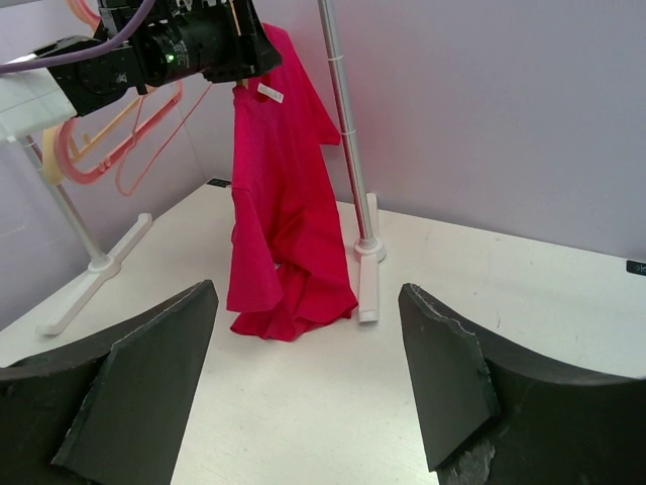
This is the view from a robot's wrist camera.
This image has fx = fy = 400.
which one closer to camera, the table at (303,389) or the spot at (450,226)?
the table at (303,389)

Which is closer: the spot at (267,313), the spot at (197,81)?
the spot at (267,313)

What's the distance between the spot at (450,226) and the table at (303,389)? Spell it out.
forty-five centimetres

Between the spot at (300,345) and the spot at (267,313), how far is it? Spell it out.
seven centimetres

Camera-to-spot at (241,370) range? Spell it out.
sixty-one centimetres

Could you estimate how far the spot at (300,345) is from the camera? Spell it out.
sixty-three centimetres

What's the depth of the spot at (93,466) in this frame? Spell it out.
seven centimetres

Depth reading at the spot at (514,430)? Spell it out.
seven centimetres

